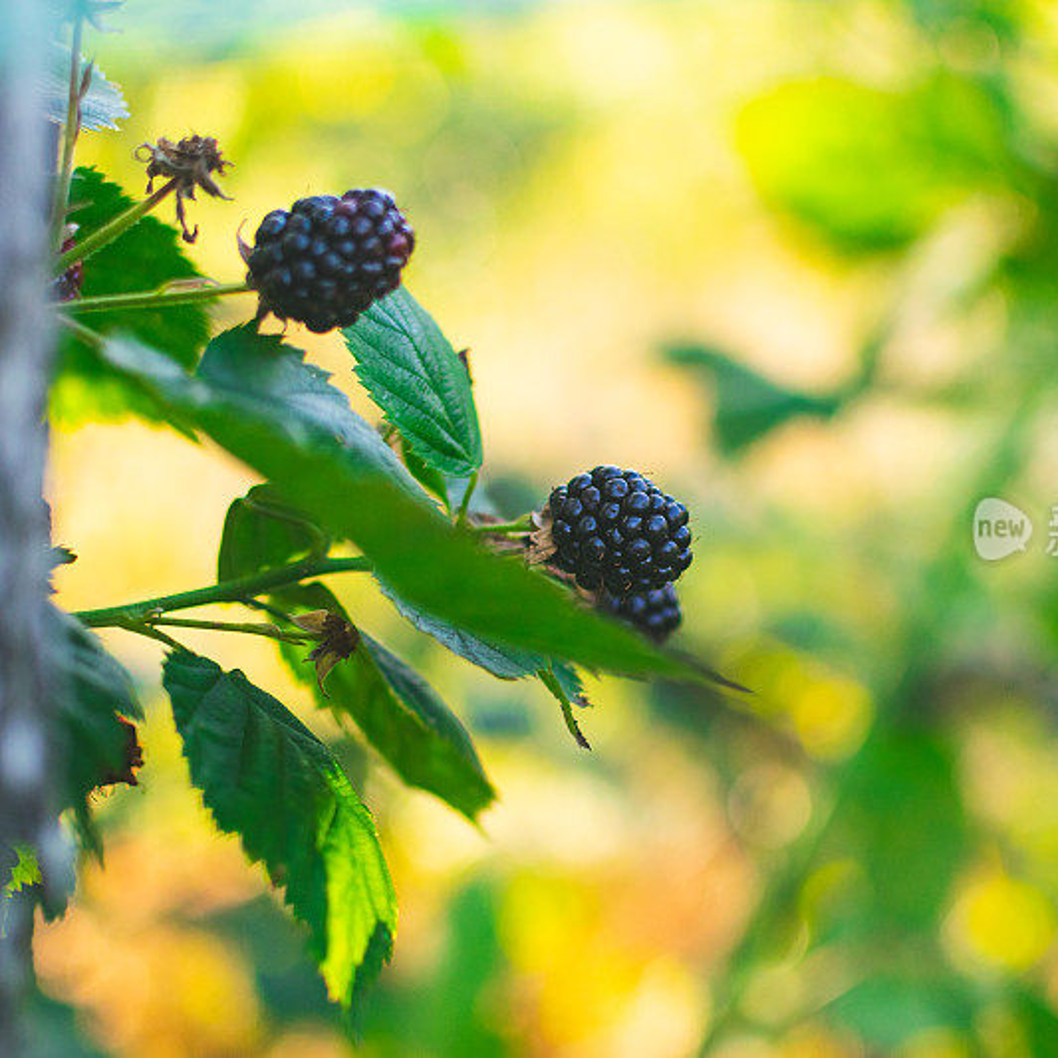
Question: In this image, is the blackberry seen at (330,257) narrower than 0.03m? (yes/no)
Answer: yes

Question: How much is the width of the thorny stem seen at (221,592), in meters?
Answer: 0.002m

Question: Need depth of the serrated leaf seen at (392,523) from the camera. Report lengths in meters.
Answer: 0.189m

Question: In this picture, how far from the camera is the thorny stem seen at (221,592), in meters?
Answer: 0.235m

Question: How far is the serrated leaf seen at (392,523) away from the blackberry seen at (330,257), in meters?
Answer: 0.046m

